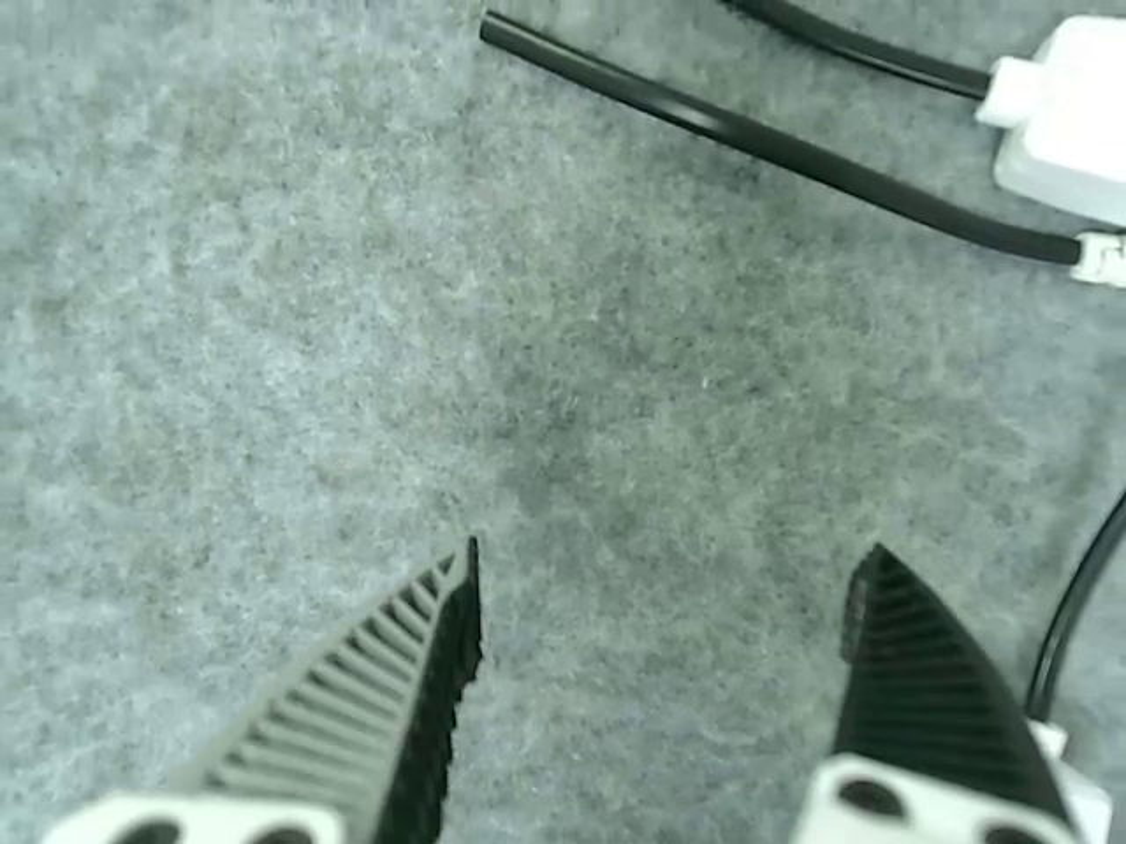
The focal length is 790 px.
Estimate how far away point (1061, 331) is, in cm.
16.4
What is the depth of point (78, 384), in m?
0.146
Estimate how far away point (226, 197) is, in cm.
14.6
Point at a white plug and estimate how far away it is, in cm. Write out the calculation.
Pixel: (1058, 104)
Edges: (1051, 37), (1051, 204)
Apparent size = 204 − 37 = 167 px
Real size ≈ 3.0 cm
Distance = focal length × real size ÷ apparent size = 790 × 3.0 ÷ 167 = 14.2 cm
